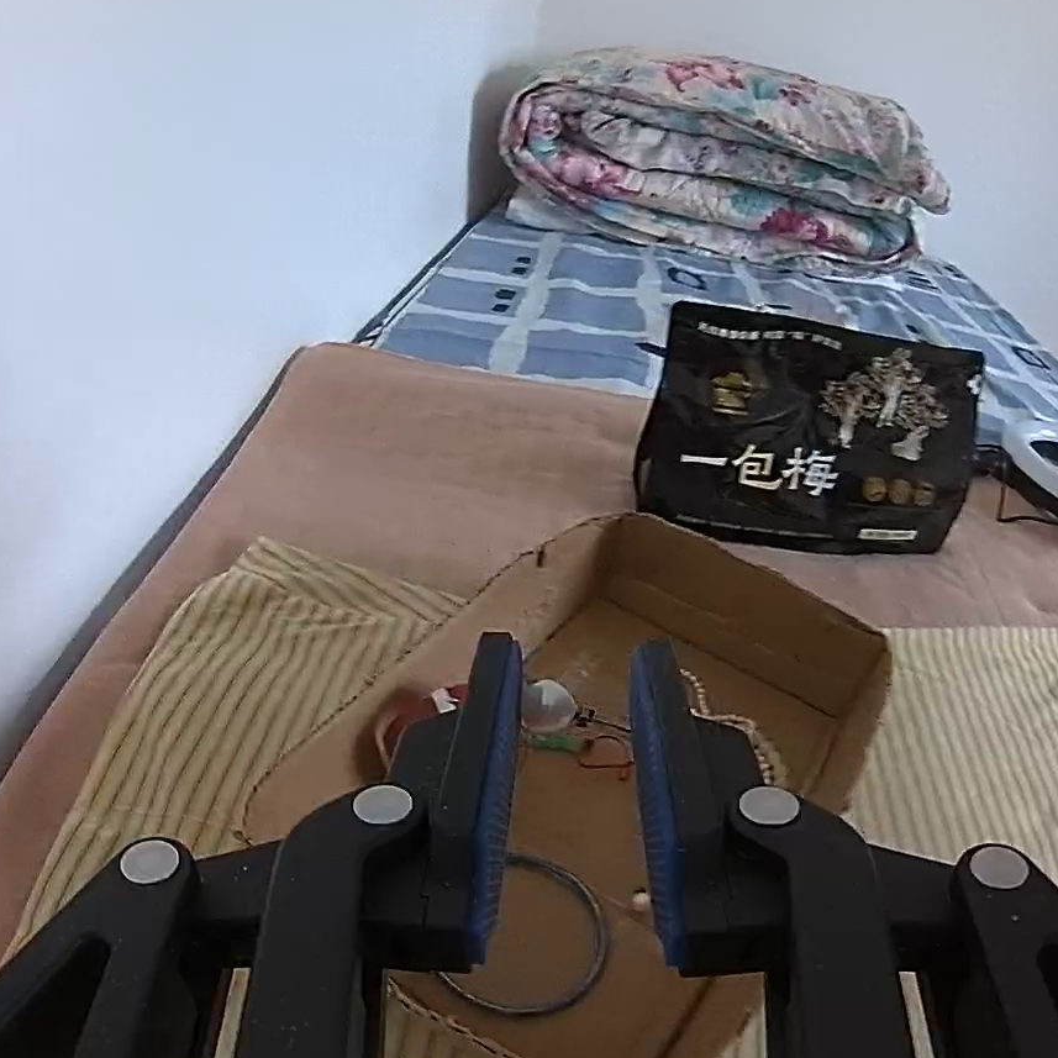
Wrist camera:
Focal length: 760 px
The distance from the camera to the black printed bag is 48.8 centimetres.
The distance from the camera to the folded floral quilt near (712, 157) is 111.9 centimetres.
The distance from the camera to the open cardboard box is 34.8 centimetres.
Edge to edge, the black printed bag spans 15.1 centimetres.
